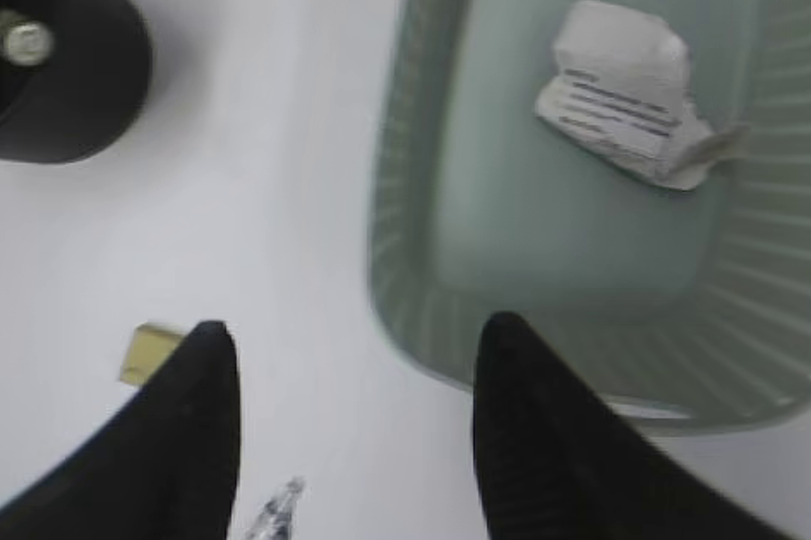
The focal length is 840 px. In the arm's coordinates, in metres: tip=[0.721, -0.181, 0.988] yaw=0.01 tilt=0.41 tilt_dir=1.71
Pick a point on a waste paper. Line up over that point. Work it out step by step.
Waste paper: pixel (624, 93)
Where the gripper would land: (380, 283)
Gap right in the picture ≈ 0.087 m
Gap up in the picture ≈ 0.063 m
Picture right, in the arm's axes = (cos(yaw), sin(yaw)) = (cos(0.01), sin(0.01)) = (1.000, 0.010)
Picture up, in the arm's axes = (-sin(yaw), cos(yaw)) = (-0.010, 1.000)
Move = gap right · picture right + gap up · picture up = 0.087 · (1.000, 0.010) + 0.063 · (-0.010, 1.000) = (0.086, 0.064) m
New position = tip + move = (0.721, -0.181) + (0.086, 0.064) = (0.807, -0.117) m
Length of the move = √(0.086² + 0.064²) = 0.107 m
Lined up before moving (within 0.02 m)? 0.107 ≥ 0.02, so no
